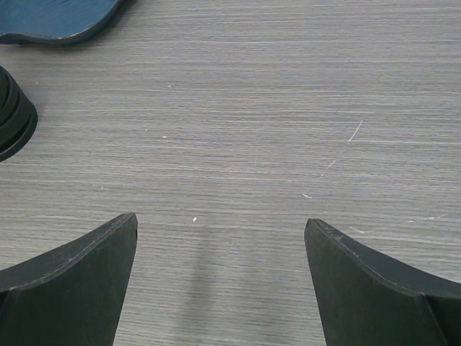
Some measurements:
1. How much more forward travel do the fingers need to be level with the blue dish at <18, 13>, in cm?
33.2
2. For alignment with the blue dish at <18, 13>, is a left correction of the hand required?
yes
